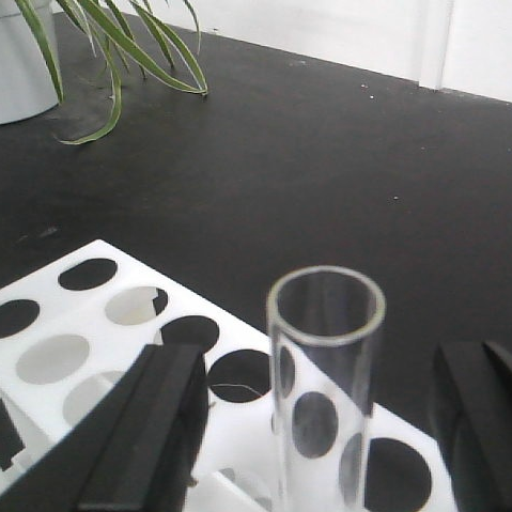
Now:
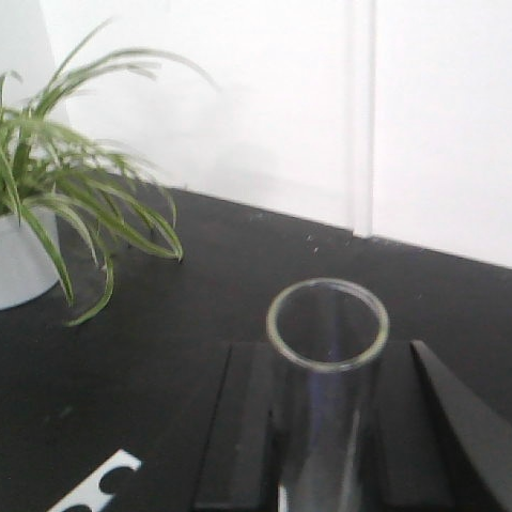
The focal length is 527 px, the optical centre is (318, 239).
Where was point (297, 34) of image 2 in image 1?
out of view
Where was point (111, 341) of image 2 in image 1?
[114, 166]
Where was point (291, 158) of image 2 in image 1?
out of view
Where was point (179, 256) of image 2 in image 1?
[203, 90]
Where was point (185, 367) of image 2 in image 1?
[204, 199]
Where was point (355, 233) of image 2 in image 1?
[421, 84]
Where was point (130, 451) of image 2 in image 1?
hidden
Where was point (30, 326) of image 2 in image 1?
[17, 145]
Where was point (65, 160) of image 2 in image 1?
out of view
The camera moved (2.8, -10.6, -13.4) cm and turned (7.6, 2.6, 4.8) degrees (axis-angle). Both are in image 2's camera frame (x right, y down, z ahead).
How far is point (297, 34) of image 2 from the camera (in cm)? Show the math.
Match in image 1: out of view, so can't triangulate
Depth ≈ 76.7 cm
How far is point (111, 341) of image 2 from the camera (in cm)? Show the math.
Match in image 1: (114, 166)
Lens distortion: small
Without the rotation = (114, 166) rotated by (-7.6, -2.6, -4.8) degrees = (85, 254)
Disparity in y = 254 - 341 = -87 px
Pixels from centre = 254 - 239 = 15 px
Depth = (focal length * move down - pixels from centre * move ahead) / disparity = (527 * (-10.6) - 15 * (-13.4)) / (-87) = (-5586.2 - (-201)) / (-87) = -5385.2 / (-87) = 61.9 cm
